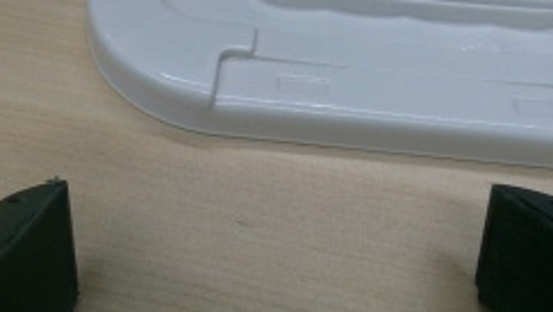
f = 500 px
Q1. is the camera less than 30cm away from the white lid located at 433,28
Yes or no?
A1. Yes.

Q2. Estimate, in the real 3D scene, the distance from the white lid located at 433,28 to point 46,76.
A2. 10.1cm.

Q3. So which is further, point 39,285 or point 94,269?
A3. Point 94,269.

